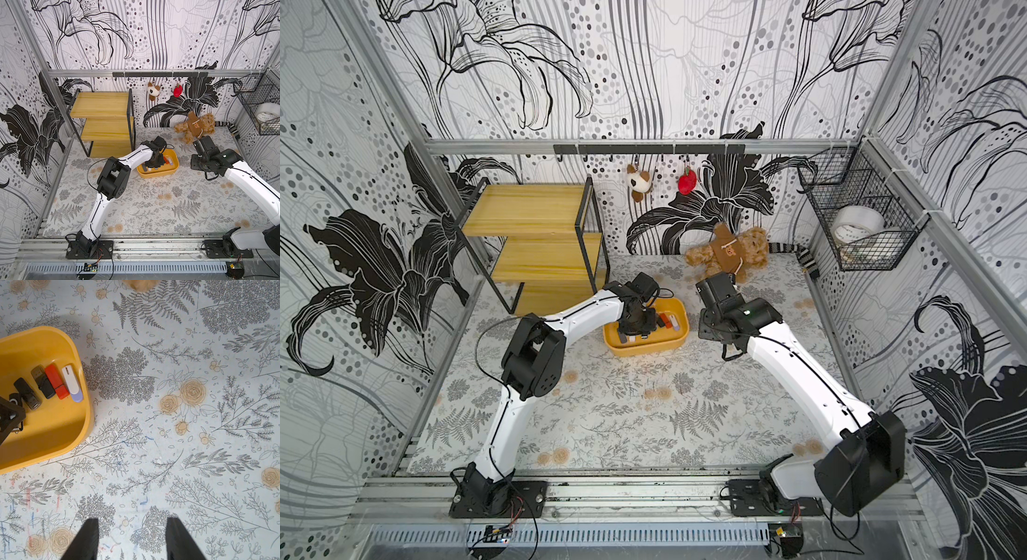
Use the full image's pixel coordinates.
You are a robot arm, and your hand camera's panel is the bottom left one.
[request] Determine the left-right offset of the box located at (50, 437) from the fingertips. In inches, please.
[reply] 5.2 left
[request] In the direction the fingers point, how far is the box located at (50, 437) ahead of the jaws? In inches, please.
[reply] 7.7
